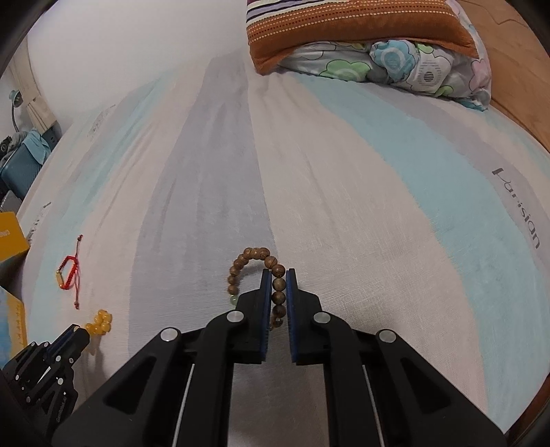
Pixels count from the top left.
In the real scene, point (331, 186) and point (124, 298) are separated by 24.1 cm, point to point.
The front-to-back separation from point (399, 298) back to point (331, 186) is 7.5 cm.
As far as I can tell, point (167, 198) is 23.3 cm from the camera.
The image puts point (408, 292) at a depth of 13.9 cm.
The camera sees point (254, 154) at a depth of 26.5 cm.
